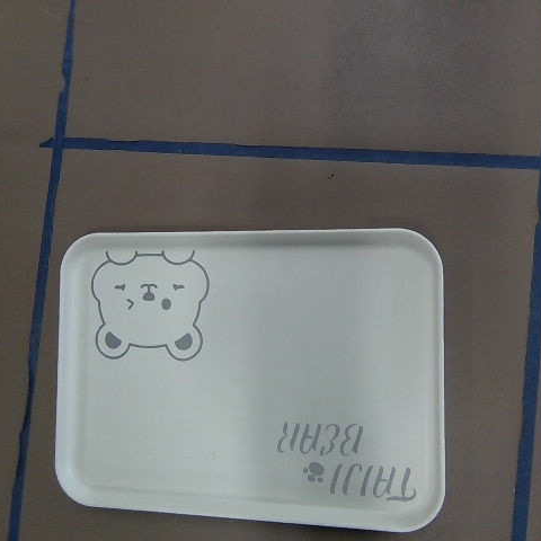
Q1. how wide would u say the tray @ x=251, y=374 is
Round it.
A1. I'd put it at 12 inches.

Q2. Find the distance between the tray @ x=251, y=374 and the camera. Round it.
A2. About 16 inches.

